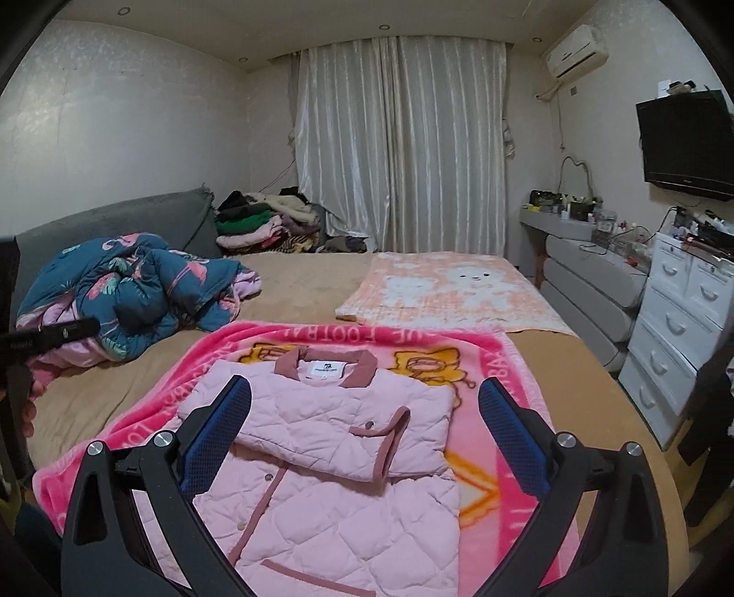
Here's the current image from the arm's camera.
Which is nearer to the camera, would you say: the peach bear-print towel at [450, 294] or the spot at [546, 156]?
the peach bear-print towel at [450, 294]
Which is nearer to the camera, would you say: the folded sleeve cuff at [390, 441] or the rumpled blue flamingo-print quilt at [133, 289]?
the folded sleeve cuff
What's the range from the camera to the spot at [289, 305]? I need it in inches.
42.9 inches
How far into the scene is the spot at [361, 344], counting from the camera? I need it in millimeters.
753 millimeters
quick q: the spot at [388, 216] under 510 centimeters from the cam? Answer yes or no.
yes
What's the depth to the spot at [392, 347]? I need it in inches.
28.7 inches
